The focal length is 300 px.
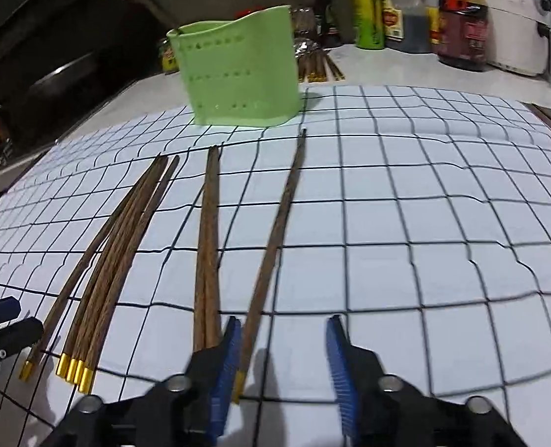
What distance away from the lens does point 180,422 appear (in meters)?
0.06

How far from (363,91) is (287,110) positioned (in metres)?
0.13

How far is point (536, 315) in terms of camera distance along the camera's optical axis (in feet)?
0.39

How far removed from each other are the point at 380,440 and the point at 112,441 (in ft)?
0.23

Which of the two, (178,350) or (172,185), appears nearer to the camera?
(178,350)

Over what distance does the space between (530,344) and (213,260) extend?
0.20 m

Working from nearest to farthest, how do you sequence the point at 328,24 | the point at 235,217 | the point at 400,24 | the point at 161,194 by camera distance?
the point at 235,217, the point at 161,194, the point at 400,24, the point at 328,24

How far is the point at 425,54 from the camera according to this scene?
58.2 centimetres

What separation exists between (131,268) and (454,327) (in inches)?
8.32

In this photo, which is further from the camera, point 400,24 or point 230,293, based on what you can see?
point 400,24

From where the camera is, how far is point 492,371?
0.11m

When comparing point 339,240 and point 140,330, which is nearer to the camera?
point 140,330

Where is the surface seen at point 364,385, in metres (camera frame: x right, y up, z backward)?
(0.025, -0.045, -0.073)

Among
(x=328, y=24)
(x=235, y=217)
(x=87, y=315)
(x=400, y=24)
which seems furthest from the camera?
(x=328, y=24)

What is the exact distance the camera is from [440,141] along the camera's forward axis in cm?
26.4

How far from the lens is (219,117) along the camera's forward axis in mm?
362

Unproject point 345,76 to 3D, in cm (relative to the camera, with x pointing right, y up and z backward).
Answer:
(11.6, 25.2, -46.4)

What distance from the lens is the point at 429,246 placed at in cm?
17.2

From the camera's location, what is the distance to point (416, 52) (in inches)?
23.40

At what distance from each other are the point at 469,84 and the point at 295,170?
415 mm

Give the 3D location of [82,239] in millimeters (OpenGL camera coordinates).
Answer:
(-180, -11, -243)

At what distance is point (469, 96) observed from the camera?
0.36 m

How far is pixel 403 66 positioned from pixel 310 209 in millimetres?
467
